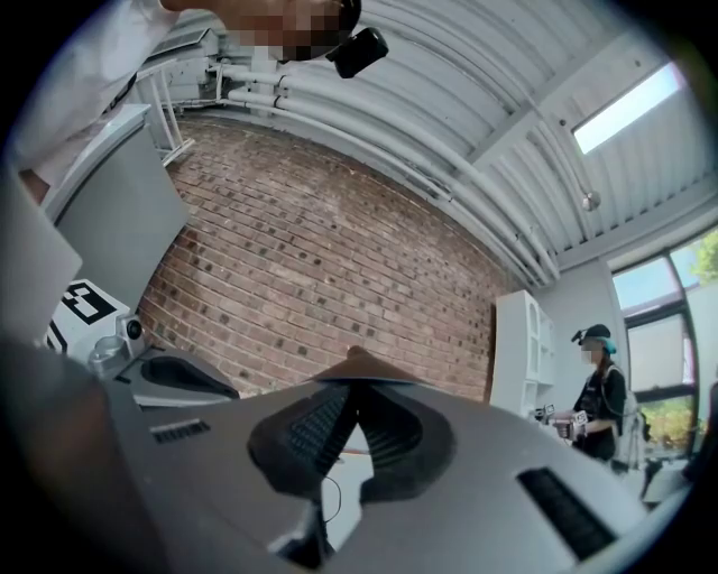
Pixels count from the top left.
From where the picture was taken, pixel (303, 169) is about 96.8 cm away.
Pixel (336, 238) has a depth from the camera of 89.9 cm.
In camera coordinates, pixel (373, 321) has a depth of 84.7 cm.
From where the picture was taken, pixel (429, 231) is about 123.3 cm away.
